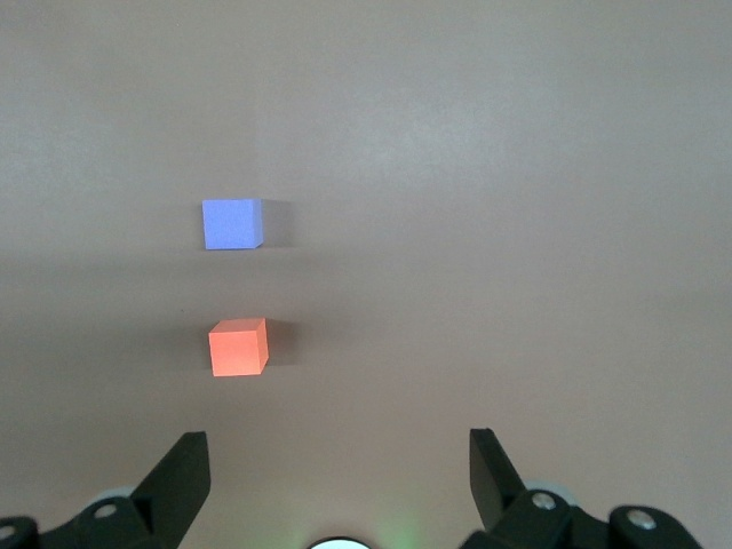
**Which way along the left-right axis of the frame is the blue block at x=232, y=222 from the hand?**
Left.

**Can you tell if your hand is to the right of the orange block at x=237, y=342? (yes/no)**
Yes.

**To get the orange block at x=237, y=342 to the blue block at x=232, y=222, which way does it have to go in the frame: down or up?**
Up.

